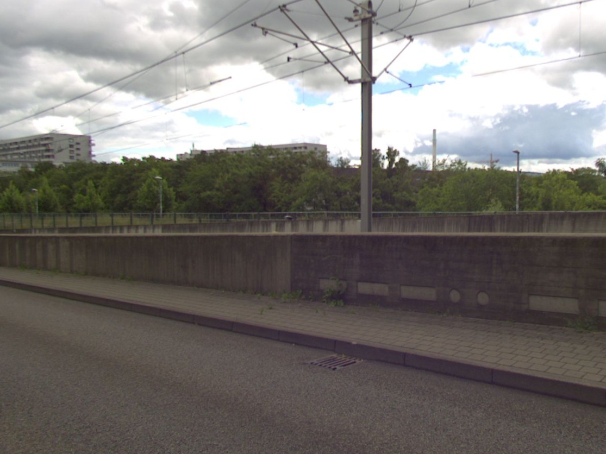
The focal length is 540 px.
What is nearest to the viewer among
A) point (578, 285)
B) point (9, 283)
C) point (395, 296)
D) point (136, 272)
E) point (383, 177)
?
point (578, 285)

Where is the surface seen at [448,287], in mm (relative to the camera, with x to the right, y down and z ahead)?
(1904, 773, 6956)

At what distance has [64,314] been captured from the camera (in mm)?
10270

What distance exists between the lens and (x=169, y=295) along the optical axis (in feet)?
34.9

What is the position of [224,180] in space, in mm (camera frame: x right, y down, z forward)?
(-10729, -6402, 77514)

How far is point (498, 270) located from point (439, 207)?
1526 inches

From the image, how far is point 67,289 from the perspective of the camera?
12.8 meters

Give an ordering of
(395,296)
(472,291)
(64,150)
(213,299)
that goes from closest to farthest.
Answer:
(472,291) → (395,296) → (213,299) → (64,150)

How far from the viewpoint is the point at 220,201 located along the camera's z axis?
77343 millimetres

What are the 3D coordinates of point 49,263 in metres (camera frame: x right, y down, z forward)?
(-7.26, 1.00, 16.80)

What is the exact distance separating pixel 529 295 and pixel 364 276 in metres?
2.53

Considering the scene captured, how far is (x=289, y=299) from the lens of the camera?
9.01m

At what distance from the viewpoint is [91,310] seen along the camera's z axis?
10.5 m

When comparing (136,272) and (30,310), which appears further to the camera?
(136,272)

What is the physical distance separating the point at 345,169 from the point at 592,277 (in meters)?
65.7

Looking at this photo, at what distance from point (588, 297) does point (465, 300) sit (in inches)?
60.3

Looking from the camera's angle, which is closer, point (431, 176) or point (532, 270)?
point (532, 270)

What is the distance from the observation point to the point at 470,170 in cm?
4564

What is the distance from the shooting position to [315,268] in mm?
8728

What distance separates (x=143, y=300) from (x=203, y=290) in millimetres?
1148

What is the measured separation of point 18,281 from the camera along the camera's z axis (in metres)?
15.3

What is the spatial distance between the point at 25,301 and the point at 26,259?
631 cm
